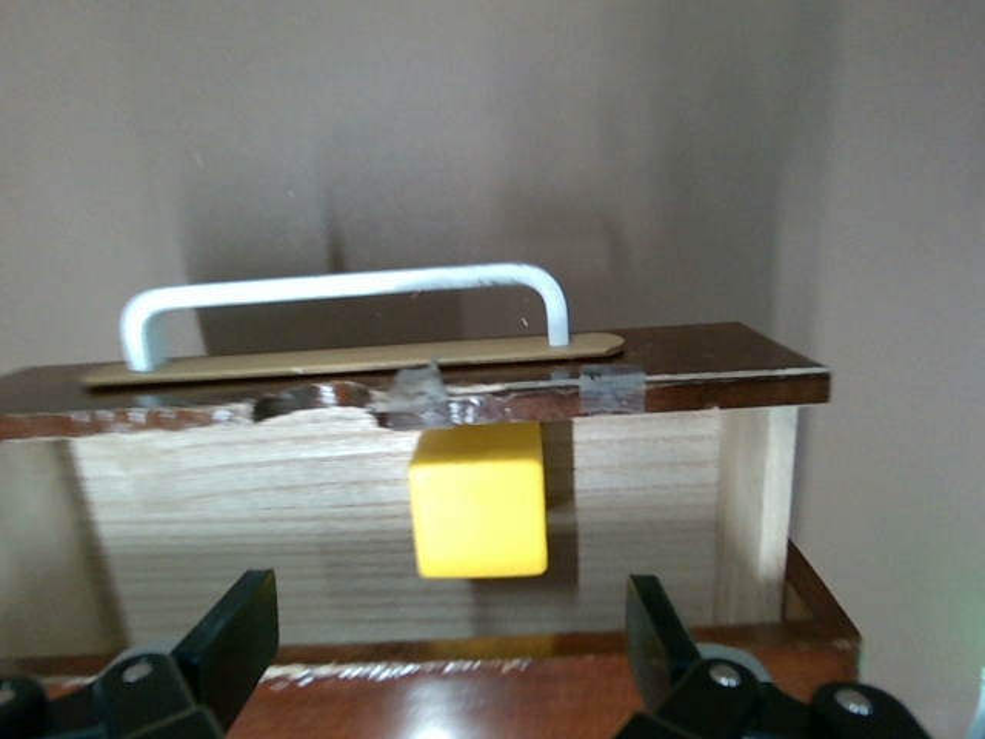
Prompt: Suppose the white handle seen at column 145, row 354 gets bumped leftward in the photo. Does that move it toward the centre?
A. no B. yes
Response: A

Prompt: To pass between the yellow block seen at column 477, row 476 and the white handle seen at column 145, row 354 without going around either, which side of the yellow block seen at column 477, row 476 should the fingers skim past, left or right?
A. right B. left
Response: B

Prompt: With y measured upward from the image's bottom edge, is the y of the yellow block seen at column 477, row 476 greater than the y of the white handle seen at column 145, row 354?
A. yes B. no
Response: B

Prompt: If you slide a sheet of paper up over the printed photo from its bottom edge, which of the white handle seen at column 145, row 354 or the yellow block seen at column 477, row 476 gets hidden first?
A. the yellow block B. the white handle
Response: A

